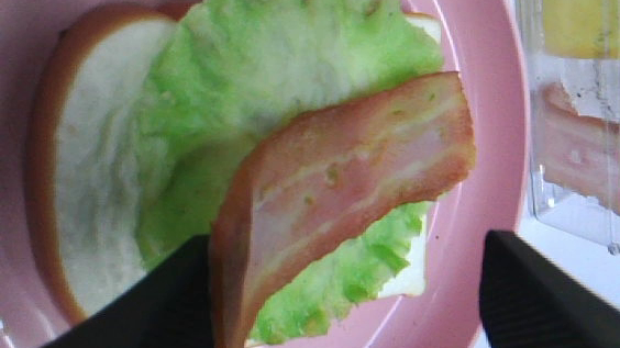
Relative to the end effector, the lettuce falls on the left.
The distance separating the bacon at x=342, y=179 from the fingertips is 0.05 m.
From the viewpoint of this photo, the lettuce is 0.15 m away.
